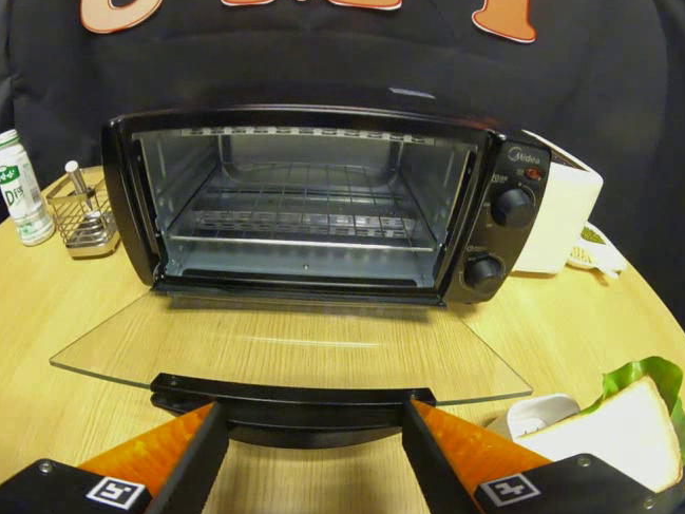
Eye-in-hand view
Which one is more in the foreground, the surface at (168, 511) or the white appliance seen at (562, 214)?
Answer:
The nearer one is the surface at (168, 511).
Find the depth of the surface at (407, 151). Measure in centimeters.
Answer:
Somewhere near 40.1 centimeters.
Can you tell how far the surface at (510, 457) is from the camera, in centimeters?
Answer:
Around 8.6 centimeters.
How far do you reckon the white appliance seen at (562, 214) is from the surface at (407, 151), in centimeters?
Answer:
Estimated: 20.4 centimeters.
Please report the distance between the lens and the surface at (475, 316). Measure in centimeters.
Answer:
Close to 33.0 centimeters.
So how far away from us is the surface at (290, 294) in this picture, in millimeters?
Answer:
Maybe 287 millimeters.
